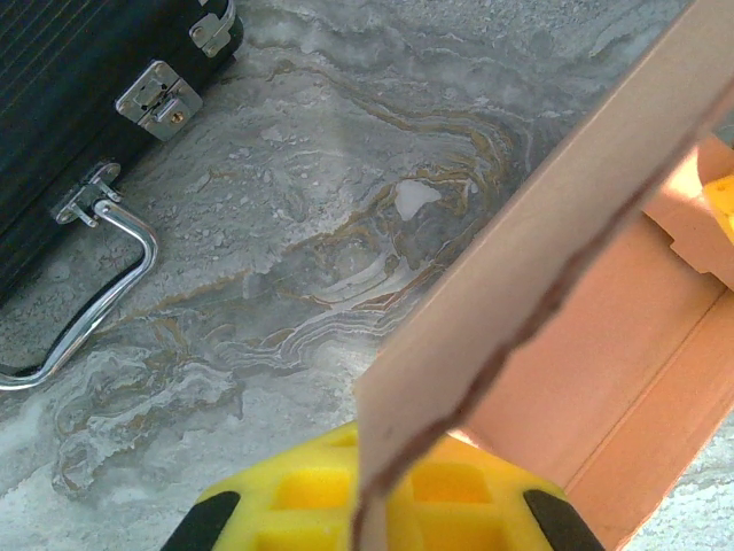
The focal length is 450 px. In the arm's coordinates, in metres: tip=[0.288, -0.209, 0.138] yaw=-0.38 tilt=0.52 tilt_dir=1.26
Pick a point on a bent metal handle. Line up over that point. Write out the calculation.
Bent metal handle: at (26, 378)
Going straight down, the gripper lands at: (389, 367)
Offset right in the image ≈ -0.170 m
Offset up in the image ≈ -0.005 m
Image right, in the arm's axes = (cos(yaw), sin(yaw)) = (cos(-0.38), sin(-0.38)) = (0.929, -0.371)
Image up, in the arm's axes = (-sin(yaw), cos(yaw)) = (0.371, 0.929)
Move = offset right × image right + offset up × image up = -0.170 × (0.929, -0.371) + (-0.005) × (0.371, 0.929) = (-0.160, 0.058) m
New position = tip + move = (0.288, -0.209) + (-0.160, 0.058) = (0.128, -0.151) m
Length of the move = √((-0.160)² + 0.058²) = 0.170 m
Lined up before the move (within 0.02 m)? 0.170 ≥ 0.02, so no
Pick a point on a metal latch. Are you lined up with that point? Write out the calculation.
Metal latch: at (158, 102)
Going straight down, the gripper lands at: (389, 367)
Offset right in the image ≈ -0.095 m
Offset up in the image ≈ 0.113 m
Image right, in the arm's axes = (cos(yaw), sin(yaw)) = (cos(-0.38), sin(-0.38)) = (0.929, -0.371)
Image up, in the arm's axes = (-sin(yaw), cos(yaw)) = (0.371, 0.929)
Move = offset right × image right + offset up × image up = -0.095 × (0.929, -0.371) + 0.113 × (0.371, 0.929) = (-0.046, 0.140) m
New position = tip + move = (0.288, -0.209) + (-0.046, 0.140) = (0.242, -0.069) m
Length of the move = √((-0.046)² + 0.140²) = 0.147 m
Lined up (within 0.02 m)? 0.147 ≥ 0.02, so no
